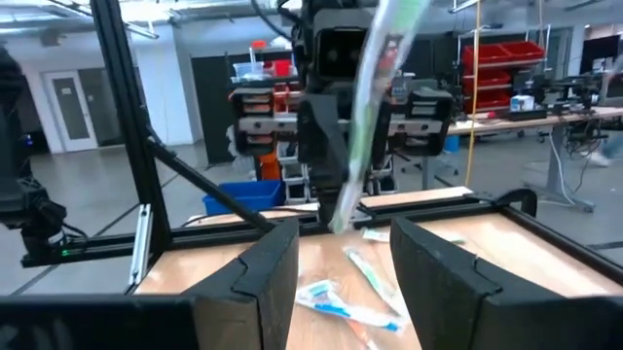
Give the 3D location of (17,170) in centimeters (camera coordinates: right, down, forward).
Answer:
(-51.3, -1.0, 54.1)

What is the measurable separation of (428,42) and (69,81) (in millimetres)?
5472

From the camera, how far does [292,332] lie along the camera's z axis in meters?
0.400

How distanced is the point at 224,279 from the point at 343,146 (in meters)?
0.157

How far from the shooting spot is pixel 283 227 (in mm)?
95

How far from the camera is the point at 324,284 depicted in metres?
0.451

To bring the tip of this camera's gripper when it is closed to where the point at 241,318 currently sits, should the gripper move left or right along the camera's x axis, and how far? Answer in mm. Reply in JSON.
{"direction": "left", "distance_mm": 21}

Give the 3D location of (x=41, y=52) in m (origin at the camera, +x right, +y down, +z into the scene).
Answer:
(-3.968, -1.824, 4.557)

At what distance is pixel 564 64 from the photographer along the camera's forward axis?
462.7 centimetres

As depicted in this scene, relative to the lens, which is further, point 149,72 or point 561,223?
point 149,72

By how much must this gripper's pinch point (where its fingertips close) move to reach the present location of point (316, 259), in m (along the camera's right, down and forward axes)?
(-0.003, 0.130, 0.457)

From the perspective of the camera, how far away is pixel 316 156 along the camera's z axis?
0.242 meters

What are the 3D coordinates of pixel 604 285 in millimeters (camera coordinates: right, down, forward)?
(401, 150, 429)

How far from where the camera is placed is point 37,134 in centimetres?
480.6

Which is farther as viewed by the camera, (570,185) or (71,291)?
(570,185)

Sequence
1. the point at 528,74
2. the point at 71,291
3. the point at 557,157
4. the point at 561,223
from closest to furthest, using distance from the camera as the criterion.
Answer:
the point at 71,291 < the point at 561,223 < the point at 557,157 < the point at 528,74

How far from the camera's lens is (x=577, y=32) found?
4512 millimetres

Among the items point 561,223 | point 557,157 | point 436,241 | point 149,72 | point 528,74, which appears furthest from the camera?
point 149,72

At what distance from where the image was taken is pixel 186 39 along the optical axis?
15.711 ft

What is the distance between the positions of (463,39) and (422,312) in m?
5.626

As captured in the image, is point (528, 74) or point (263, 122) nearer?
point (263, 122)

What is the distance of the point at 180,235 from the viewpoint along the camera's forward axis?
67.0 cm

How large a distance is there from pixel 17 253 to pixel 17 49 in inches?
143.65

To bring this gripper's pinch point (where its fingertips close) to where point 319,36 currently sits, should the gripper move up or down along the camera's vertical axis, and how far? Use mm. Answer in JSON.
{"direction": "up", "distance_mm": 127}

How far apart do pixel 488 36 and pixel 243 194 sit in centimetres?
453.6

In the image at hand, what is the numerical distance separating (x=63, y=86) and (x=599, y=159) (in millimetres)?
7117

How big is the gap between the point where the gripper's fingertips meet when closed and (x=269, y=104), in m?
0.176
